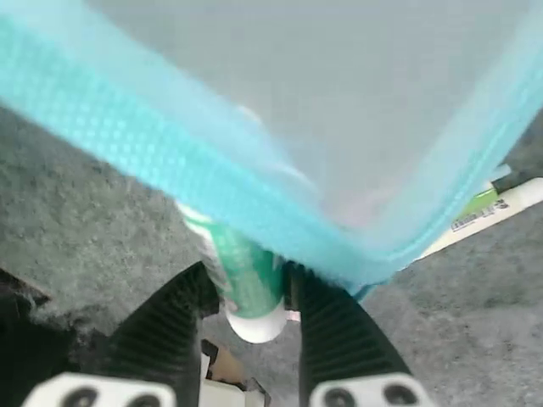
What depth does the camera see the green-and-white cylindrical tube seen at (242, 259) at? The green-and-white cylindrical tube seen at (242, 259) lies at roughly 10.4 centimetres from the camera.
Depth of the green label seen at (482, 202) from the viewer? From the viewpoint of this photo, the green label seen at (482, 202) is 19.2 centimetres away.
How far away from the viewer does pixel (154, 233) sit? Along the camera's viewing axis, pixel (154, 233) is 21.1 centimetres out.
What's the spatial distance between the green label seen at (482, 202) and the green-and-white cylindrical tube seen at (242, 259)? Measured in 3D, the distance from the green label seen at (482, 202) to the green-and-white cylindrical tube seen at (242, 259) is 14.2 centimetres.
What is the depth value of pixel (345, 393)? Measured from the camera, pixel (345, 393) is 7.7 centimetres away.
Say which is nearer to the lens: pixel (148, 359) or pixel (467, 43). In the depth comparison of pixel (148, 359) and pixel (467, 43), the closer one is pixel (148, 359).
